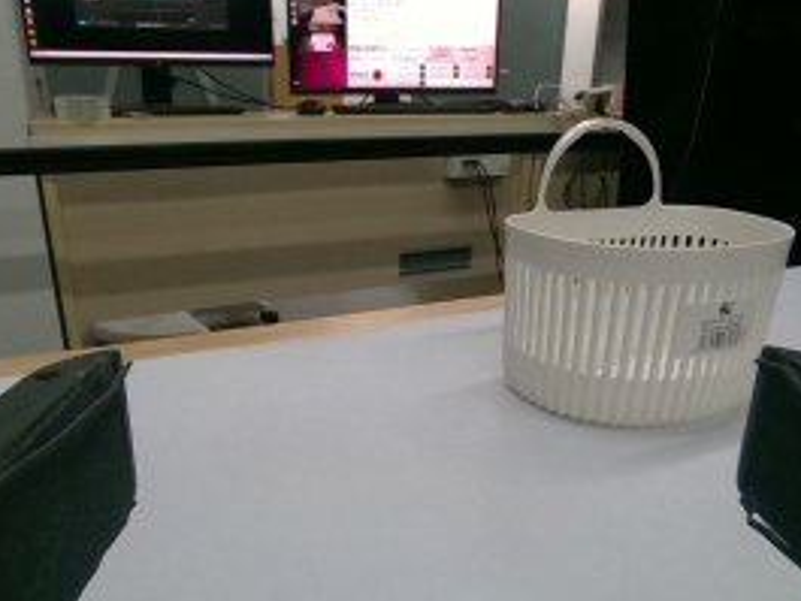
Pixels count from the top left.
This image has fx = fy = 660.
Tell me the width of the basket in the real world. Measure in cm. 14.5cm
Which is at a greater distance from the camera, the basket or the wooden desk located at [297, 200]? the wooden desk
